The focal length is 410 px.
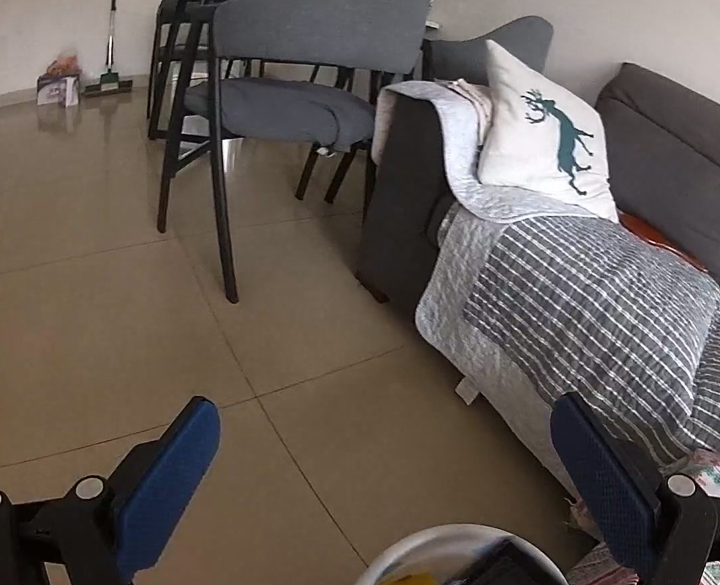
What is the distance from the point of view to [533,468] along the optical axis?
0.688 metres

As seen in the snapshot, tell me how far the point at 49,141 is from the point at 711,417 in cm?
251.7

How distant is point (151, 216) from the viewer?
1156 mm

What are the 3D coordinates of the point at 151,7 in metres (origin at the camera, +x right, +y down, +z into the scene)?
(-1.585, -2.081, 2.223)

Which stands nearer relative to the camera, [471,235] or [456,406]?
[471,235]

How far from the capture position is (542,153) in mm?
725

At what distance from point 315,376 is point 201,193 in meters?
0.868

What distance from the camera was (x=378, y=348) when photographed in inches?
35.30

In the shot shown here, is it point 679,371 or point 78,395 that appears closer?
point 679,371

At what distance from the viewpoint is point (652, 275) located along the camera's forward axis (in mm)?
601

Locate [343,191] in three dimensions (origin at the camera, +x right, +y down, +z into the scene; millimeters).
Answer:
(-64, -372, 1501)

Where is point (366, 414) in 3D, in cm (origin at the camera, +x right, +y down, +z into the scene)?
(1.1, 22.8, 75.0)

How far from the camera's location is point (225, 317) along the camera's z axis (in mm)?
888

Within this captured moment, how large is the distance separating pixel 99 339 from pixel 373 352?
1.975 ft

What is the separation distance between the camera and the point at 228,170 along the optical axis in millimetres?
1511

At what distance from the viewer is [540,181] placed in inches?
28.97

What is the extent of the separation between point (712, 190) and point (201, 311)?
125.5cm

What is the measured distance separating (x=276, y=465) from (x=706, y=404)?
2.218 ft

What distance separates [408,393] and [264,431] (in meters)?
0.297

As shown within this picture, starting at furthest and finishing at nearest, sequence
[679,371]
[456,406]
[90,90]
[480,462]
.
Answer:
[90,90] > [456,406] > [480,462] > [679,371]

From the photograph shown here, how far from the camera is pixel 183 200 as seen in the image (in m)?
1.271

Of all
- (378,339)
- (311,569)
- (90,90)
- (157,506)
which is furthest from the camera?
(90,90)

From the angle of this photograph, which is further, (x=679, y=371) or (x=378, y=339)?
(x=378, y=339)
